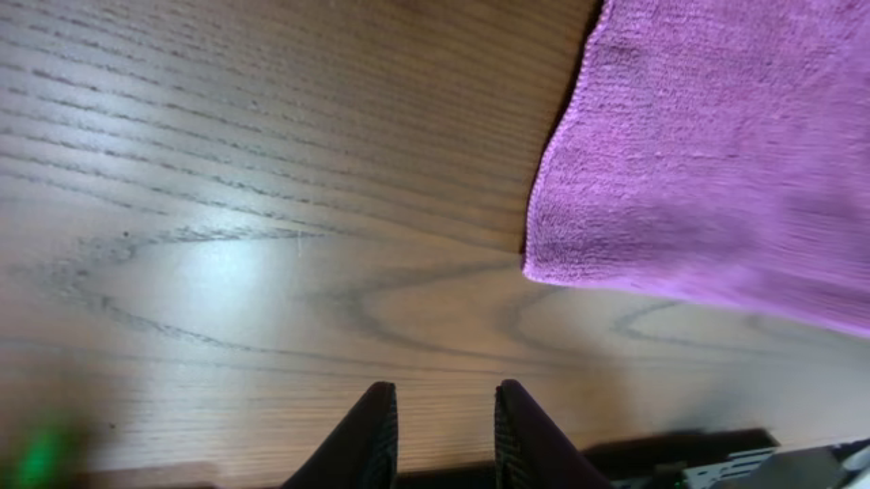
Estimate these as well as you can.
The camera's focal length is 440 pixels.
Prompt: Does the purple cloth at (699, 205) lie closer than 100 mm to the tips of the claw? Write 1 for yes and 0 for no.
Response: 0

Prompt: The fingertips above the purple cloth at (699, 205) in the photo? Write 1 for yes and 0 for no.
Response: 0

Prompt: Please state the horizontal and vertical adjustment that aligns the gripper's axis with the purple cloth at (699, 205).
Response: 153 mm right, then 20 mm down

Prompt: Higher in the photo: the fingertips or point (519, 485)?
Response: the fingertips

